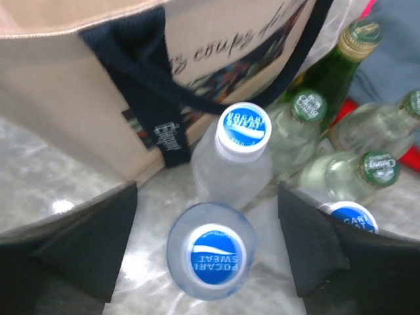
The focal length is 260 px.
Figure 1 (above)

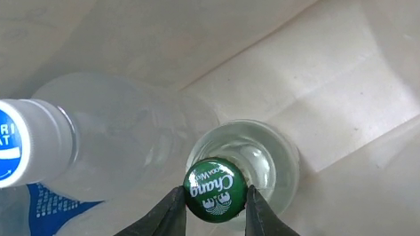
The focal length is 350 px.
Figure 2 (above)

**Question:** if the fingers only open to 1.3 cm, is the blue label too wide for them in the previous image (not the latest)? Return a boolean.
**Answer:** true

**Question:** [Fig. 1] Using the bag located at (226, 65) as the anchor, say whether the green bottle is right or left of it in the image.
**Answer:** right

